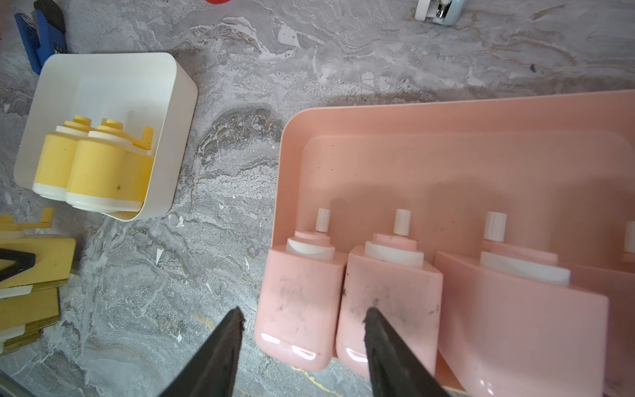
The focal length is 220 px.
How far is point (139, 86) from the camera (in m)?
0.320
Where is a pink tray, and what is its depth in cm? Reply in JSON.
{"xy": [446, 154], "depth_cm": 19.5}
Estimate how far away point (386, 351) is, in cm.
7.2
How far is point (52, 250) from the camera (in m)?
0.282
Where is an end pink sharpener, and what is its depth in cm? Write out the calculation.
Pixel: (299, 275)
Edge pixels: (262, 282), (341, 294)
Size in pixels = √((341 - 262)² + (294 - 282)²) = 80 px
True size ≈ 5.2 cm
Depth = focal length · true size / size in pixels = 220 · 5.2 / 80 = 14.3 cm
